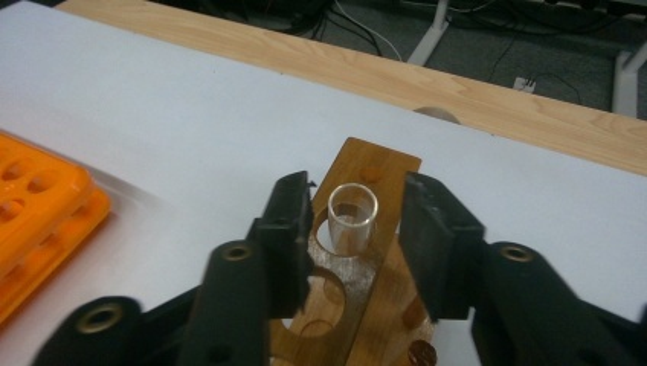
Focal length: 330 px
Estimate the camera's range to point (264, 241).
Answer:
0.07m.
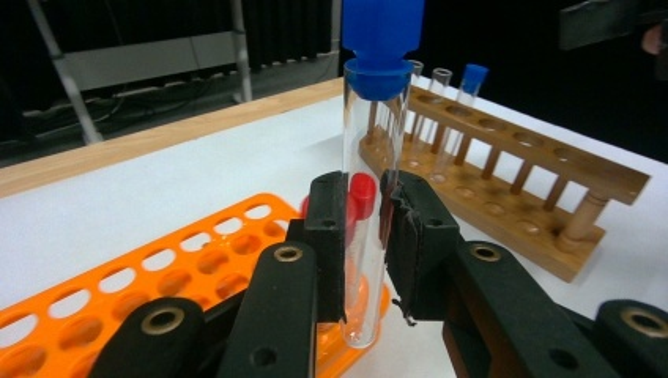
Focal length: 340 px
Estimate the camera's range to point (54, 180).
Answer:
0.35m.
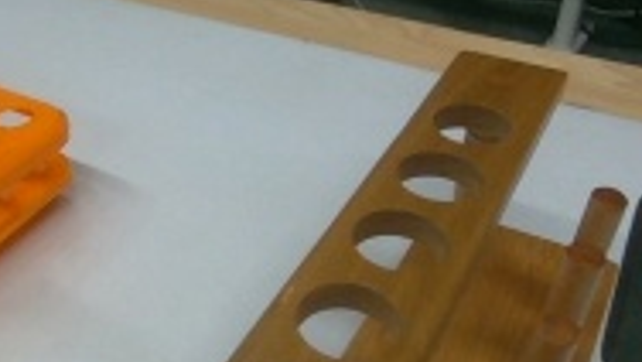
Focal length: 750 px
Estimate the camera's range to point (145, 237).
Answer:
0.31m.
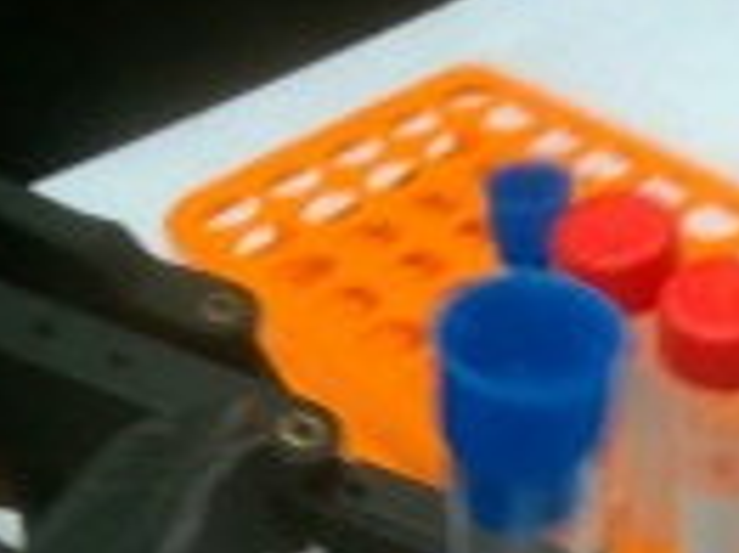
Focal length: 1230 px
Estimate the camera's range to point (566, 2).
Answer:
0.56m.
